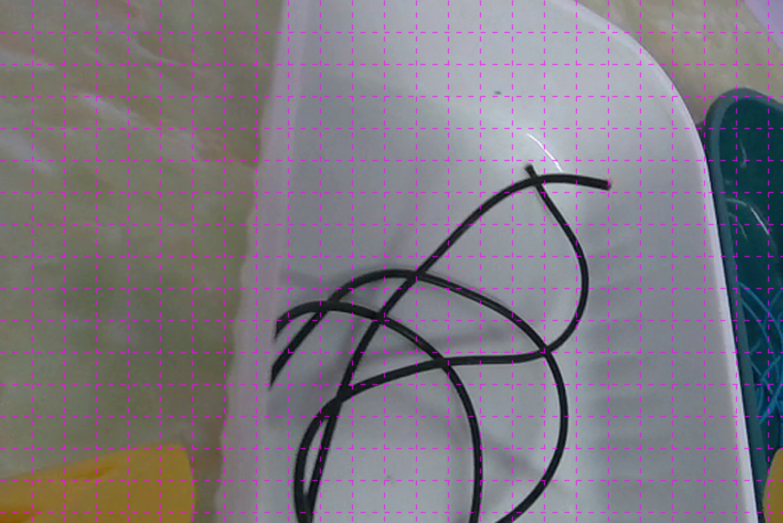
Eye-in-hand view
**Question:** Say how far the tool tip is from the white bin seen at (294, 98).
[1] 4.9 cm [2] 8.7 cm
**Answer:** [2]

